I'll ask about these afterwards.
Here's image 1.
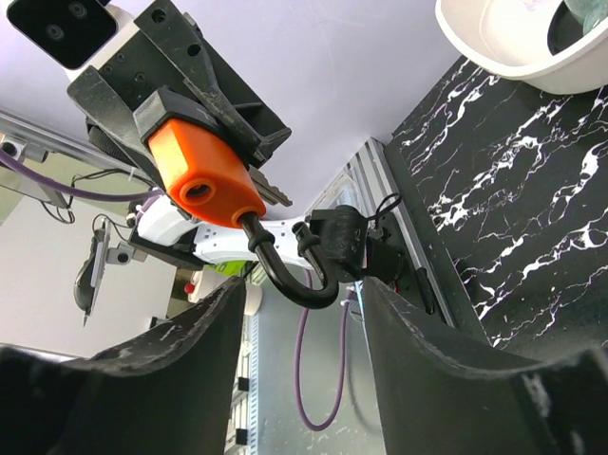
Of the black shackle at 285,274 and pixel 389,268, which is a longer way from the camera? pixel 389,268
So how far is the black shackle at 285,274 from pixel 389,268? about 40.4 cm
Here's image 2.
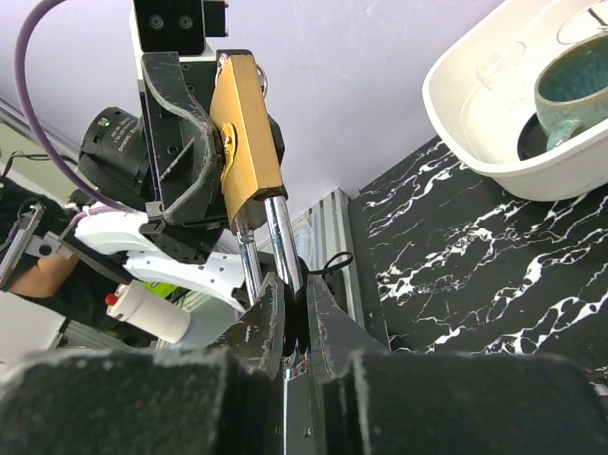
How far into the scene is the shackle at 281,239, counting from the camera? about 12.8 cm
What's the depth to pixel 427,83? about 56.4 cm
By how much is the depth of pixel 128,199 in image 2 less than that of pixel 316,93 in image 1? 35.9 cm
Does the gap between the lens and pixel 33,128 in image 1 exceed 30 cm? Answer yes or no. yes
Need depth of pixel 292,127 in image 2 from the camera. about 68.6 cm
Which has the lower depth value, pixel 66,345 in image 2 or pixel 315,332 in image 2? pixel 315,332 in image 2
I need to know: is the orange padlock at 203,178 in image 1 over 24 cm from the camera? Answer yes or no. no
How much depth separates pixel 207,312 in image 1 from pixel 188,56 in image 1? about 8.3 cm
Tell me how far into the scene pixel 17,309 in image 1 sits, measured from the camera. about 187.2 cm
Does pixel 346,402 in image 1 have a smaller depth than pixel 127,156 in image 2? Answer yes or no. no
